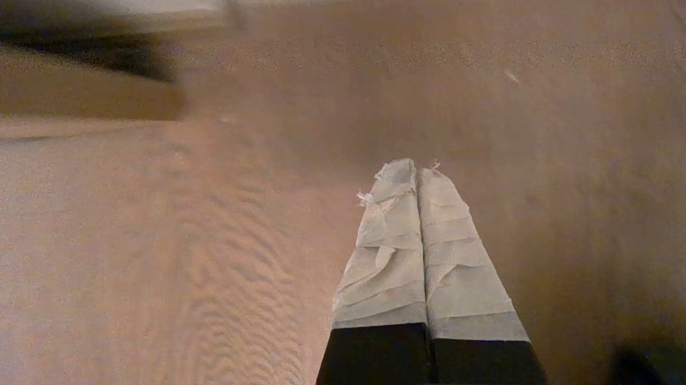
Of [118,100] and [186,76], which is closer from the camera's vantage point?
[118,100]

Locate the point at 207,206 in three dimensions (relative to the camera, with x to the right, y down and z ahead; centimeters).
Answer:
(-16.8, 1.8, 56.6)

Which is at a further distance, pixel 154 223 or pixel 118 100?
pixel 154 223

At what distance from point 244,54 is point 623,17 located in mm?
458

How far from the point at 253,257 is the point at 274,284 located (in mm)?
45

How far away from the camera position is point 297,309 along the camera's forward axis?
587 mm

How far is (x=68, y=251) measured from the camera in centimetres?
58.0

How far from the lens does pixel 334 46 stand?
529 mm

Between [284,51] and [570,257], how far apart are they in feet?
1.47

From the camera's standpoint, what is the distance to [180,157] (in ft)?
1.82

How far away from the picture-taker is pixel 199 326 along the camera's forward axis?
594mm

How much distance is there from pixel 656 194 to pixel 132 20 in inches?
25.77

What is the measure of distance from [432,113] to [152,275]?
16.13 inches

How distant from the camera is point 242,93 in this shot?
1.775ft

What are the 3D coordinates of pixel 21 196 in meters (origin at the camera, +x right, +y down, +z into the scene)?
(-0.395, 0.006, 0.568)

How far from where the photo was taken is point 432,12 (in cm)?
52.1

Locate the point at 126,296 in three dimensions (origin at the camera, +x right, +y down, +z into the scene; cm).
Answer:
(-27.9, 13.5, 58.9)

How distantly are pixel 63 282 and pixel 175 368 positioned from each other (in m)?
0.18

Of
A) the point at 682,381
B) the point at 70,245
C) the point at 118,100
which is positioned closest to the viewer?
the point at 118,100

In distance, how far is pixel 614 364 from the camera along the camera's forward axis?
1.956 ft

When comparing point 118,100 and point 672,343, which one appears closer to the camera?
point 118,100

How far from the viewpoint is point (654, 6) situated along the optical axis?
0.51 meters

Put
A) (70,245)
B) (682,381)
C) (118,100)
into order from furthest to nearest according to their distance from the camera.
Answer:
(70,245)
(682,381)
(118,100)
